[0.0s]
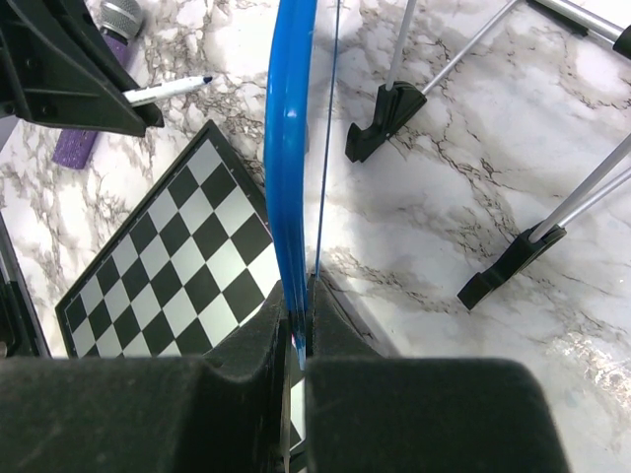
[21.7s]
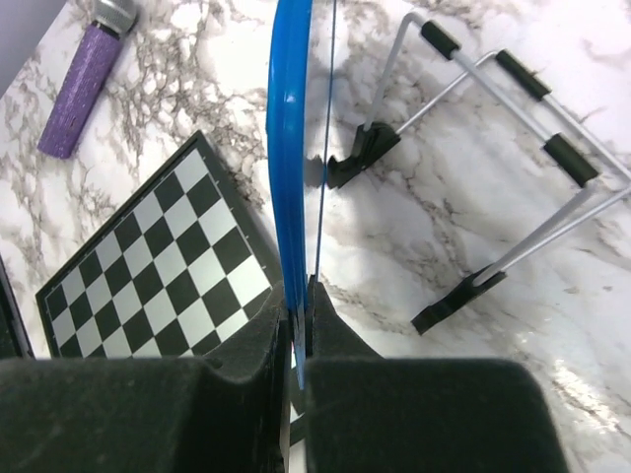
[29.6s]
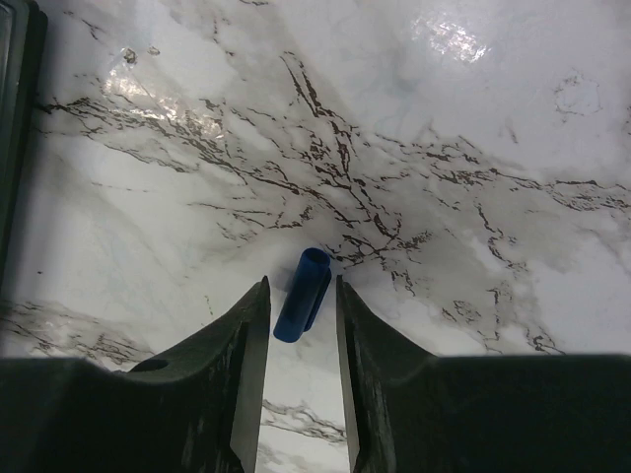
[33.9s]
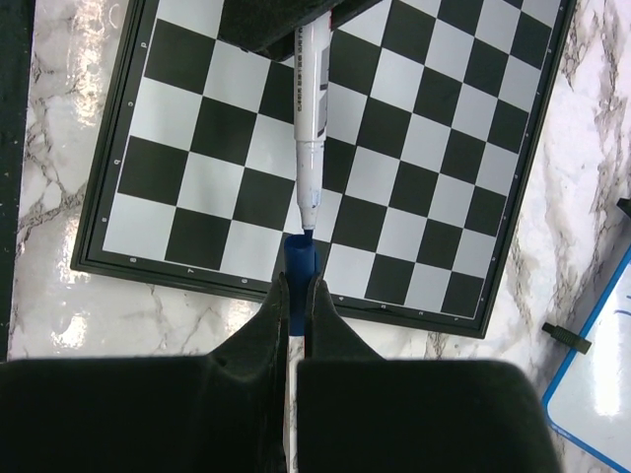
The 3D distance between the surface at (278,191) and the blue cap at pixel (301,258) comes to 5in.
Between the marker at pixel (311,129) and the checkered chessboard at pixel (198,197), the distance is 6in.
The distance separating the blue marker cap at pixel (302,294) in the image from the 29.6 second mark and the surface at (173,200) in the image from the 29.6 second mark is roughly 2in.
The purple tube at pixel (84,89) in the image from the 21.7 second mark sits 20in from the camera.
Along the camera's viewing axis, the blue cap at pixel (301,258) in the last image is 5in out.
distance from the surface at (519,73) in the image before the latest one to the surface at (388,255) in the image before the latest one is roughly 3in
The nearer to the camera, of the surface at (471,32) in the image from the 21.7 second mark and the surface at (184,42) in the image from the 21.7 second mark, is the surface at (471,32) in the image from the 21.7 second mark.
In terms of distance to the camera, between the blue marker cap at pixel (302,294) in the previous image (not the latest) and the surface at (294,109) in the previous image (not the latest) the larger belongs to the blue marker cap at pixel (302,294) in the previous image (not the latest).
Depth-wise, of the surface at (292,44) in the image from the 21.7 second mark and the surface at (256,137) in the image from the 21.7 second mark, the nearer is the surface at (292,44) in the image from the 21.7 second mark.
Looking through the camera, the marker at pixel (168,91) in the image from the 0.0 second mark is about 10in away.
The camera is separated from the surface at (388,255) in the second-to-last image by 6in.
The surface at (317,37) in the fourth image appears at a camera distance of 4in.
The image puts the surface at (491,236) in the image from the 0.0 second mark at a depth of 11in.
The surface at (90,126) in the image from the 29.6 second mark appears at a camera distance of 5in.
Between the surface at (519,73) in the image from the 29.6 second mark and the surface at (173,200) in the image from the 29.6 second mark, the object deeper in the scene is the surface at (173,200) in the image from the 29.6 second mark.
